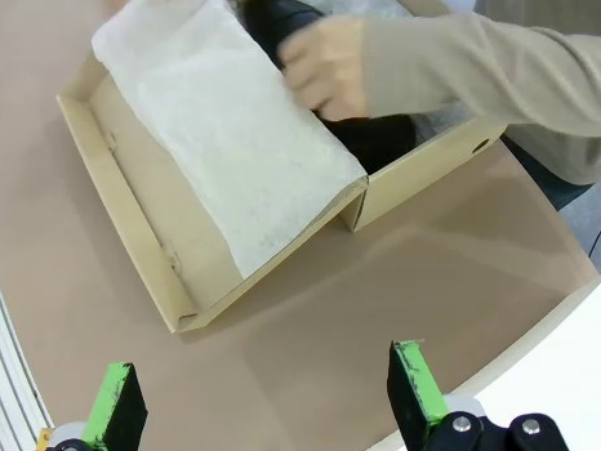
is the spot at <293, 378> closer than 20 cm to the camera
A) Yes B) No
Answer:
B
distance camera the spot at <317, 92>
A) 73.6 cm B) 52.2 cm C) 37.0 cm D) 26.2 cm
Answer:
C
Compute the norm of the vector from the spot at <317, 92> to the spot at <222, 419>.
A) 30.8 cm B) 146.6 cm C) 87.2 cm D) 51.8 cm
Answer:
A
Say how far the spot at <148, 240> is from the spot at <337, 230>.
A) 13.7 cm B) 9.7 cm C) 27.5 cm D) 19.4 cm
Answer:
D
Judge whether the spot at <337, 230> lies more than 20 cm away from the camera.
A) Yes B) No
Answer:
A
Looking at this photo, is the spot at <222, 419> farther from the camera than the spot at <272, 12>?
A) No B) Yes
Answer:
A
